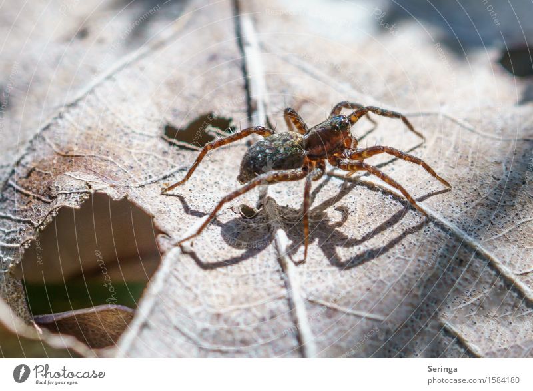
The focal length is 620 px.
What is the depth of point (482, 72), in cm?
4.1
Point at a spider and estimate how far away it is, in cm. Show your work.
Pixel: (307, 156)
Endpoints: (163, 188), (421, 136)
Span in the image = √((421 - 163)² + (188 - 136)²) = 263 px
Real span ≈ 1.4 cm
Distance = focal length · real span / span in the image = 620 · 1.4 / 263 = 3.3 cm
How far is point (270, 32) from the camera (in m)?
0.04
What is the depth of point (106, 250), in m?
0.03
